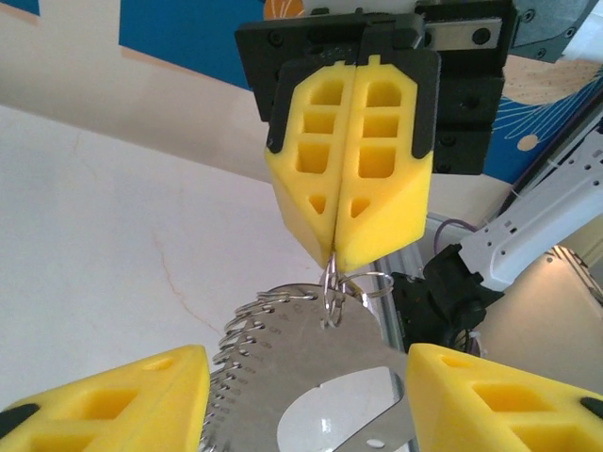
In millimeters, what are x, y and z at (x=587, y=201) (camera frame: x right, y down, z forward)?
(287, -24, 369)

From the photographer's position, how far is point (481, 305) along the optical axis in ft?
1.463

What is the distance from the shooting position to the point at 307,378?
14.9 centimetres

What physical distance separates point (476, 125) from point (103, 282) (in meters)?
0.422

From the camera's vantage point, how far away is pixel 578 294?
79.2 cm

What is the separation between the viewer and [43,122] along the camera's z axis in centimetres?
57.9

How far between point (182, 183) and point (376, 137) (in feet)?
1.727

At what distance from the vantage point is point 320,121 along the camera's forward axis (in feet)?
0.385

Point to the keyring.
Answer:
(283, 377)

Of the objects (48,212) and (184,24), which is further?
(184,24)

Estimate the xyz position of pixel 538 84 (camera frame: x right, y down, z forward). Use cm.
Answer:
(40.1, -24.0, 62.3)

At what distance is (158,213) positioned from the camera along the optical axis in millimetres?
532

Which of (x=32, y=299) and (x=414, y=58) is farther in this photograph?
(x=32, y=299)

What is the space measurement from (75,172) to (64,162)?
0.089ft

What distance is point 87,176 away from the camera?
533 mm

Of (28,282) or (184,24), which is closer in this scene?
(28,282)

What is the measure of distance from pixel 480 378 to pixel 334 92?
92mm

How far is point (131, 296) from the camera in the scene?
1.399ft
